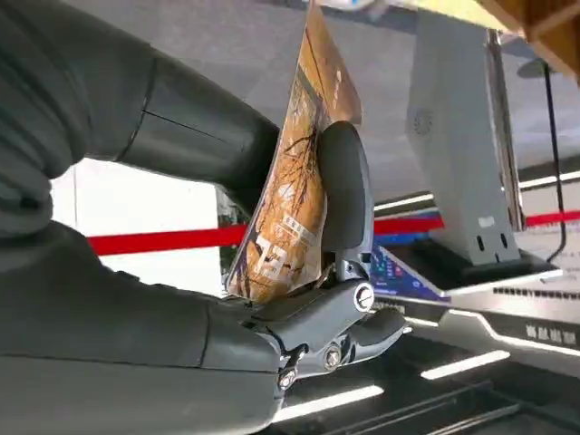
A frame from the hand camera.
Comparing the spot at (477, 213) with the spot at (556, 343), the nearer to the camera is the spot at (477, 213).
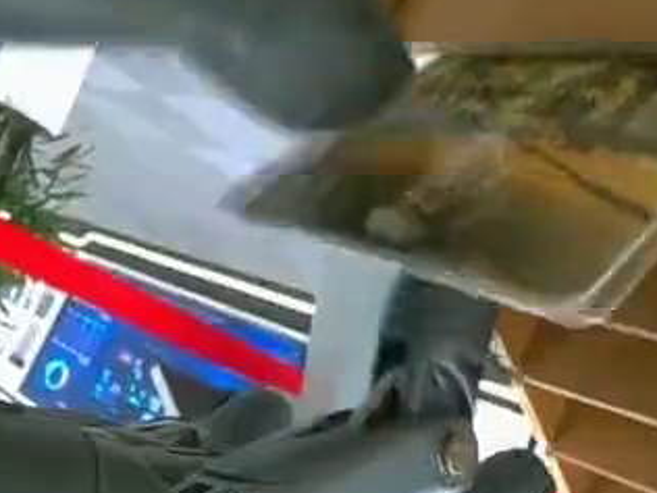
Comparing the spot at (579, 369) with the spot at (524, 9), the nearer to the camera is the spot at (524, 9).
